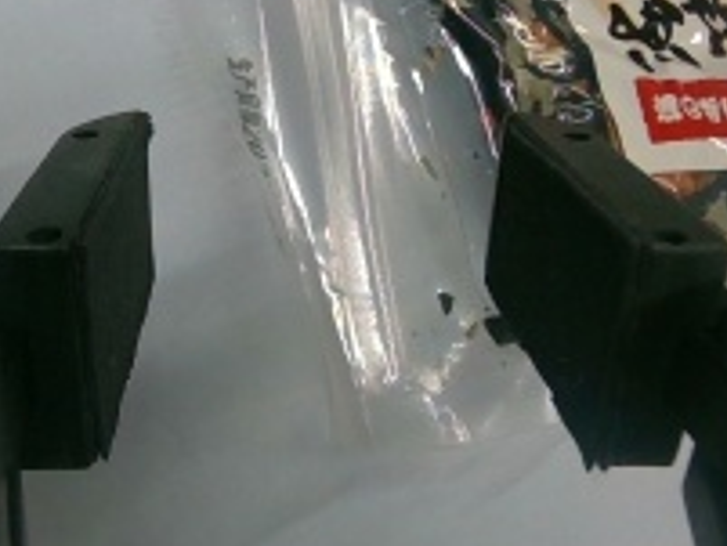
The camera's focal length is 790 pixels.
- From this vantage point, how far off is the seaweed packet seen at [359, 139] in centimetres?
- 13.2 cm
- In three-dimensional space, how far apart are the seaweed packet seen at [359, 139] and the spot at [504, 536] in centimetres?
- 6.7 cm
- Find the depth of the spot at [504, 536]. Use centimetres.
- 12.7 cm
